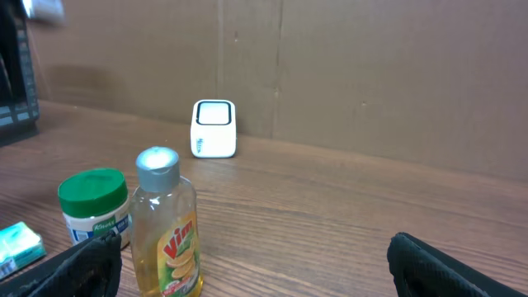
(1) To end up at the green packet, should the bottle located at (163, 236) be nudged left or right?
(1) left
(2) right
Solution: (1) left
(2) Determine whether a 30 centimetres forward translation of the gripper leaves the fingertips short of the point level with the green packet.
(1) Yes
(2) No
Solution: (2) No
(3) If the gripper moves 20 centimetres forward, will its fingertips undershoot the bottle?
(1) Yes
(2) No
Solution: (2) No
